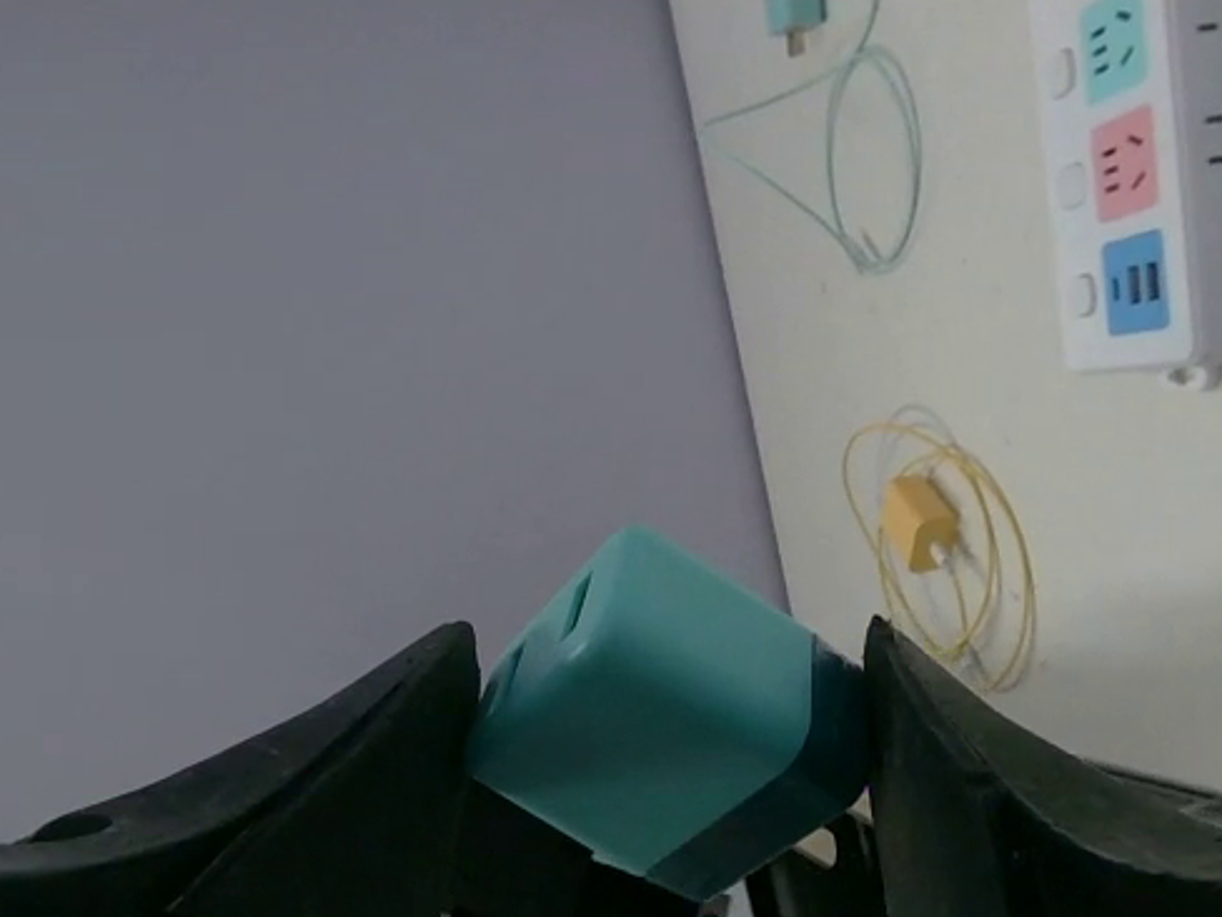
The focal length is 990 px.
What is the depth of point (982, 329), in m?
0.512
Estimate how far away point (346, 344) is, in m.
0.851
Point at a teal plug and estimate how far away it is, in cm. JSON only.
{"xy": [664, 720], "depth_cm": 12.1}
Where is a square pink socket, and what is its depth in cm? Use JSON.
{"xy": [1120, 144], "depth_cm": 34.9}
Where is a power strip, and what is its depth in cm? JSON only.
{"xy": [1130, 8], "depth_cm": 33.1}
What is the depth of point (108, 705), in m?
0.781
